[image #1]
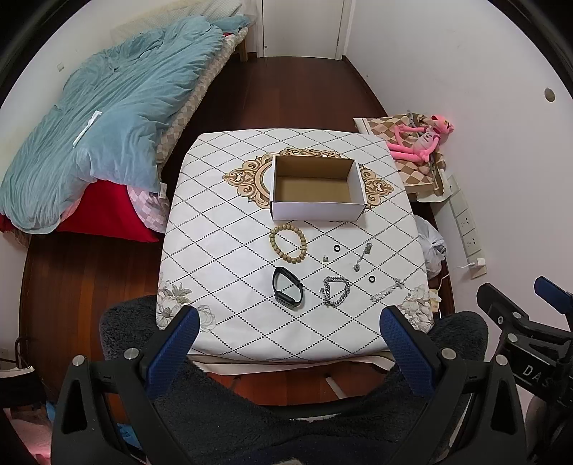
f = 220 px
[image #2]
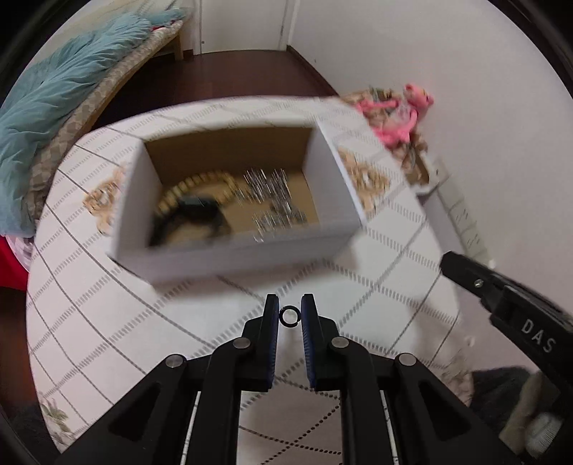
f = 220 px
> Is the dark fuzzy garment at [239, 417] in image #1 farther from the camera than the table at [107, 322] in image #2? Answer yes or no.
yes
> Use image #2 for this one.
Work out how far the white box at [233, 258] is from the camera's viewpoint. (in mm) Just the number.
151
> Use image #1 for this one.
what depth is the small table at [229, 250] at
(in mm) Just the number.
419
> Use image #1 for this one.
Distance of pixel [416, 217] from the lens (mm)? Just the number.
847
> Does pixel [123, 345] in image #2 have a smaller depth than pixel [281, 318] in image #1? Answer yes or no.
yes
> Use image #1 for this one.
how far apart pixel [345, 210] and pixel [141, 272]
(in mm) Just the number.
923
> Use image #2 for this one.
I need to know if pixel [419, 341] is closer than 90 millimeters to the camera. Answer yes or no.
no
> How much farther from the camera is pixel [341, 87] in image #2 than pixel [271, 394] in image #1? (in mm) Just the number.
374
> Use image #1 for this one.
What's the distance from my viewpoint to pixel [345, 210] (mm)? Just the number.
407
